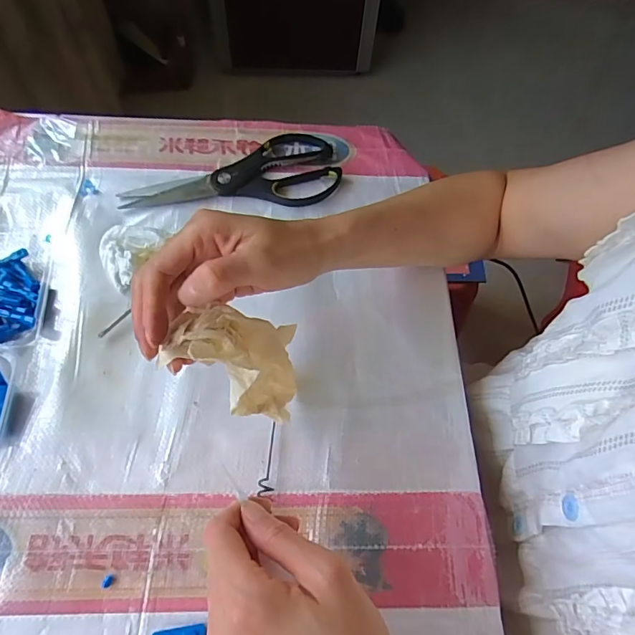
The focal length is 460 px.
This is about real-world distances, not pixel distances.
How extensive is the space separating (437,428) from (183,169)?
36.5 centimetres

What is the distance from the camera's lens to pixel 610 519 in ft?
0.926

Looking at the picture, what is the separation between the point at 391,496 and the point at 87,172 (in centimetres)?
43.8

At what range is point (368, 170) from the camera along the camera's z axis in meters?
0.513

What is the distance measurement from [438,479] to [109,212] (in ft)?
1.287

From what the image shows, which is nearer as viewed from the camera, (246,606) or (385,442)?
(246,606)

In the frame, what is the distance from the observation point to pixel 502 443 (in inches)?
15.78

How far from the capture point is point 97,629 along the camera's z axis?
0.304 meters

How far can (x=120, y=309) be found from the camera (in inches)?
16.06

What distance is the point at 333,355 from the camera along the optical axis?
0.405m

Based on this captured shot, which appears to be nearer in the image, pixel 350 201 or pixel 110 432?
pixel 110 432

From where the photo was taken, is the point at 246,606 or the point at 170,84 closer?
the point at 246,606

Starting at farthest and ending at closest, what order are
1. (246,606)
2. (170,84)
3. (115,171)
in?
(170,84), (115,171), (246,606)

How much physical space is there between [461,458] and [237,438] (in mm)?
178

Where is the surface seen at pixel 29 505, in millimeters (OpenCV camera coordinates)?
(-209, 137, 337)

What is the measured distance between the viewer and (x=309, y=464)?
14.06 inches

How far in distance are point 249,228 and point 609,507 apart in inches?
10.92

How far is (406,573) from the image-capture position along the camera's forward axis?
325mm

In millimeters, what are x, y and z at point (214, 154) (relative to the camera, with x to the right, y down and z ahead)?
(-112, -178, 506)

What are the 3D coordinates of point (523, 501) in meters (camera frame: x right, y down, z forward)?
(0.170, 0.152, 0.381)

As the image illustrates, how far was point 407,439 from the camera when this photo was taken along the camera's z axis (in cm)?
37.5

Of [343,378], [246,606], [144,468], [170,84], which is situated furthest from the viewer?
[170,84]

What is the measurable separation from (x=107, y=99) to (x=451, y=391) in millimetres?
1539
